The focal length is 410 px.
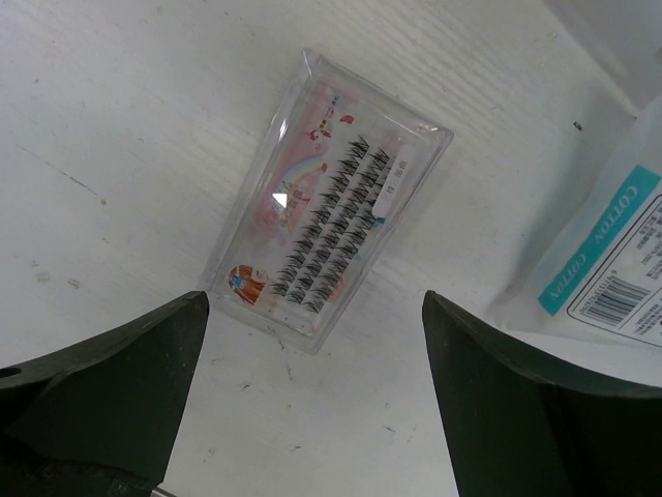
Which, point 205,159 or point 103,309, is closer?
point 205,159

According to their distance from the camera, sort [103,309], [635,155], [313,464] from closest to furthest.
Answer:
1. [635,155]
2. [103,309]
3. [313,464]

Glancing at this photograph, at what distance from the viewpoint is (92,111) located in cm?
16.3

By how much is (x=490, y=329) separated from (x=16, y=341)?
237mm

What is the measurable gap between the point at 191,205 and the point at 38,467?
12.6 cm

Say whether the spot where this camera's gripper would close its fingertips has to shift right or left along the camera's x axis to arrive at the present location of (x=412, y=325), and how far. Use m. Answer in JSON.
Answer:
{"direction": "right", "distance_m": 0.045}

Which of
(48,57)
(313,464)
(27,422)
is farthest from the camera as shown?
(313,464)

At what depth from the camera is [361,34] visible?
5.79 inches

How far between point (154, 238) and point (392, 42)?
0.427ft

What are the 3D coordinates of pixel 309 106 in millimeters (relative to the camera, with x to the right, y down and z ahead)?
(-8, -58, 158)

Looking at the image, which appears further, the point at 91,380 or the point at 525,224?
the point at 525,224

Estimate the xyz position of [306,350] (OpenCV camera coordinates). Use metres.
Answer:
(-0.012, 0.048, 0.205)

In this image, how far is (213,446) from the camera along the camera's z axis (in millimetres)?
237

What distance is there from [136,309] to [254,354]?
0.063 metres

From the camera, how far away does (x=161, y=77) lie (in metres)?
0.156

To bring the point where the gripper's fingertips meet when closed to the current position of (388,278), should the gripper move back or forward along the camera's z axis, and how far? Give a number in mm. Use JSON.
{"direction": "forward", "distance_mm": 37}

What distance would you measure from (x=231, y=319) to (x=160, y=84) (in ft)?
0.357

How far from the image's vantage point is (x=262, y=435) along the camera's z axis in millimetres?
231

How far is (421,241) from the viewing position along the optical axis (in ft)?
0.585

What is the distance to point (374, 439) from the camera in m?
0.229

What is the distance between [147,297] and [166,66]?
0.348ft

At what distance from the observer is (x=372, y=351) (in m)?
0.204

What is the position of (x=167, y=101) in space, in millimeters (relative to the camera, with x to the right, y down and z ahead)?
(-65, -61, 160)

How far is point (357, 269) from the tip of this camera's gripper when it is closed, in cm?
4.1

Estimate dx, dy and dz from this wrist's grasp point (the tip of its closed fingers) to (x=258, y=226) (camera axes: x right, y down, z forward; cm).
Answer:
(-2.6, -2.9, 3.0)

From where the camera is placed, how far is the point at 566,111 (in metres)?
0.154

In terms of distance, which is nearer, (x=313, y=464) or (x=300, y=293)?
(x=300, y=293)
